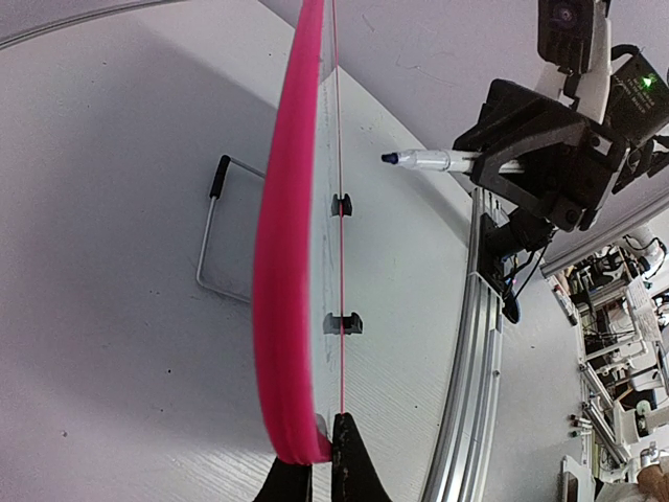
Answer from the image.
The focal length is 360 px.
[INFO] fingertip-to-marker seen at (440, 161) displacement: right by 4.8 cm, up by 5.7 cm, forward by 8.2 cm
